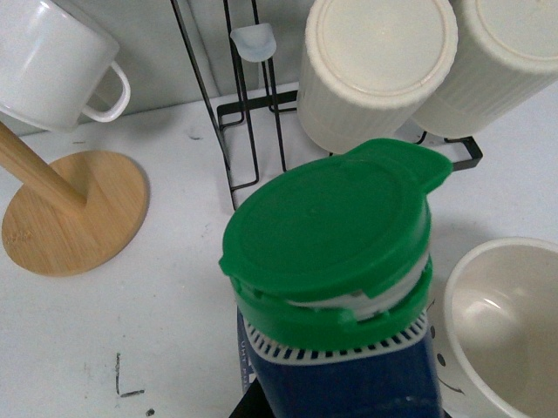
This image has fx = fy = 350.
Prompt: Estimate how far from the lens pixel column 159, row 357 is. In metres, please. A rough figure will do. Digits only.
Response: 0.25

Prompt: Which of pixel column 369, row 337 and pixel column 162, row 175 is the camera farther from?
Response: pixel column 162, row 175

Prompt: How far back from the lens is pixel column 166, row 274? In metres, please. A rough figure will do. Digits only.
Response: 0.28

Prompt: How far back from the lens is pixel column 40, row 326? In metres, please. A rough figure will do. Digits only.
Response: 0.27

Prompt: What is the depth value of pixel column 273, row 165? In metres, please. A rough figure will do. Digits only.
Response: 0.32

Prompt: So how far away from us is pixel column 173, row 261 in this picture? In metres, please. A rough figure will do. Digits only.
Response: 0.28

